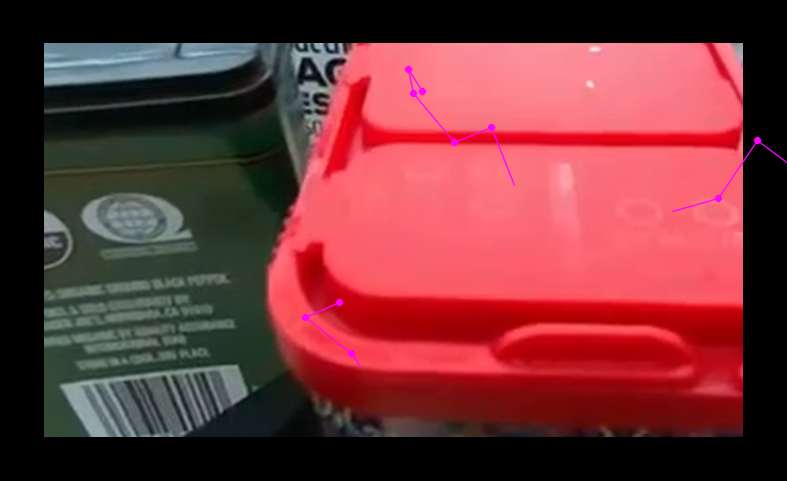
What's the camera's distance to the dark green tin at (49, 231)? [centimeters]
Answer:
9.2 cm
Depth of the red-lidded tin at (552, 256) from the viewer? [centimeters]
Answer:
5.1 cm
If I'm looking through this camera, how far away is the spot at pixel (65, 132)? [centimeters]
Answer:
8.3 cm
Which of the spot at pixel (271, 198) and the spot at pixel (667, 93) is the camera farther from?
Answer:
The spot at pixel (271, 198)
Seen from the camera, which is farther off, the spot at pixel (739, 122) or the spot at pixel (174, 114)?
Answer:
The spot at pixel (174, 114)
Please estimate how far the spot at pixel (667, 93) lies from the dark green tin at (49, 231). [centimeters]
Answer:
7.9 cm
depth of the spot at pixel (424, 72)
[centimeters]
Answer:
7.2 cm
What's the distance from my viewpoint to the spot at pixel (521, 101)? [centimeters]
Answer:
6.7 cm
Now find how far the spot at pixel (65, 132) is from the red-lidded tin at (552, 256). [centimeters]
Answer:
6.3 cm
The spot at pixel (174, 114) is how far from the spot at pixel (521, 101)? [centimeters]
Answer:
4.3 cm
